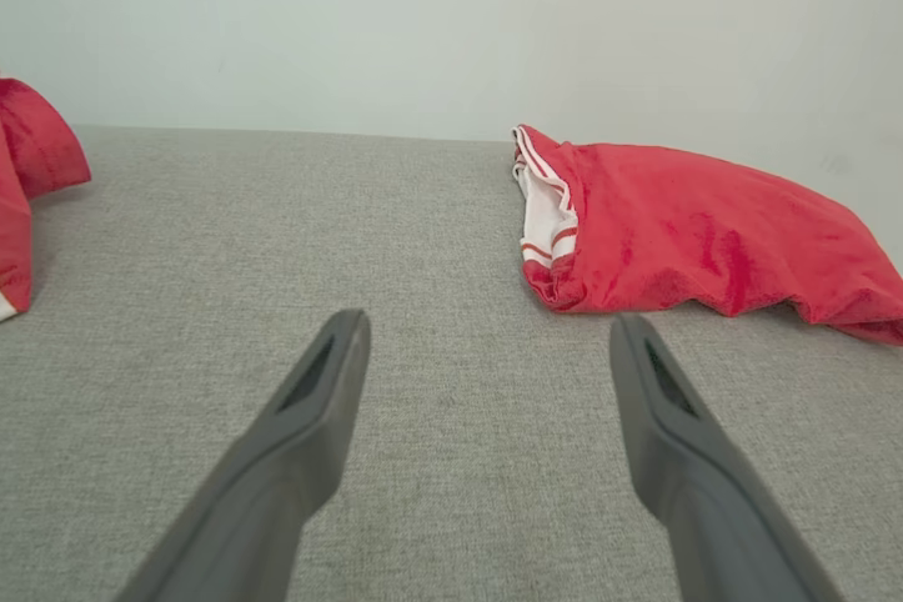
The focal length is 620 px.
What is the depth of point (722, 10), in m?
0.64
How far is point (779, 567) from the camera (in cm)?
6.2
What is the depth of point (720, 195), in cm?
34.8
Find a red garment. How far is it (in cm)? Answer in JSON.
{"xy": [667, 227], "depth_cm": 33.1}
